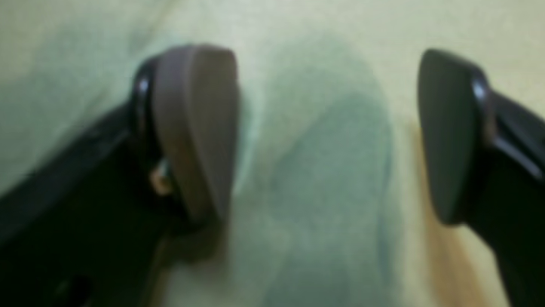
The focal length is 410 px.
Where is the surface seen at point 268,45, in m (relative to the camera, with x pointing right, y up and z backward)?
(-0.001, 0.035, -0.134)

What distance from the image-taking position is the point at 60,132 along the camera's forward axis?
128 mm

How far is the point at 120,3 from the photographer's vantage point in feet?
0.444

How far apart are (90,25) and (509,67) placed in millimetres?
140

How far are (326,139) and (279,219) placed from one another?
0.093 ft

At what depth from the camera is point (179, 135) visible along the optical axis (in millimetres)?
81

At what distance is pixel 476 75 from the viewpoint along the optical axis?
0.249ft

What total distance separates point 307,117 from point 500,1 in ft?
0.279

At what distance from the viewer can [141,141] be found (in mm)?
83

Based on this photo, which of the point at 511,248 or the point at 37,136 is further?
the point at 37,136

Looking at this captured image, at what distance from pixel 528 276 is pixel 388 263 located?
0.055m

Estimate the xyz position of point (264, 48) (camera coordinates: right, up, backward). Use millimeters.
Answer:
(-2, 34, -134)

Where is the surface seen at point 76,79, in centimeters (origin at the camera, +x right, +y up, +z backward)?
(-5.8, 2.3, -13.1)

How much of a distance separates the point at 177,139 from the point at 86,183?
1.7 cm

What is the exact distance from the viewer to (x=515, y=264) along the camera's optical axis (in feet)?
0.244

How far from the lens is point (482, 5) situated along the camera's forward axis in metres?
0.138

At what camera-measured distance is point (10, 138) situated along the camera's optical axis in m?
0.126

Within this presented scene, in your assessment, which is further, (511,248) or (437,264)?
(437,264)

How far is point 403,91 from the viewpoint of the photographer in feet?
0.436

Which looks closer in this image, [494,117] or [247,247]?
[494,117]

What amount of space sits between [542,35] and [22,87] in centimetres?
17.3
